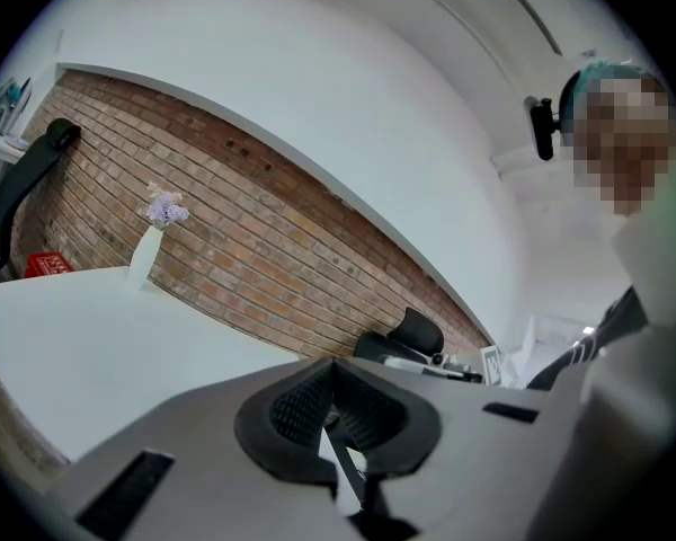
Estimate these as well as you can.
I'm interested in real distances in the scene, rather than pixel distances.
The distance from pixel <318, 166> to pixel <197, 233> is 20.7 in.
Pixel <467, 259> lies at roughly 38.6 in from the camera.
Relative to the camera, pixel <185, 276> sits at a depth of 20.7 in.
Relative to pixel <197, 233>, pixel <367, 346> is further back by 8.4 in.
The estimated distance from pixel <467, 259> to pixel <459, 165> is 25.4 in.
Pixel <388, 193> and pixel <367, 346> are 27.3 in apart.
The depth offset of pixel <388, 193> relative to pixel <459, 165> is -9.1 in.
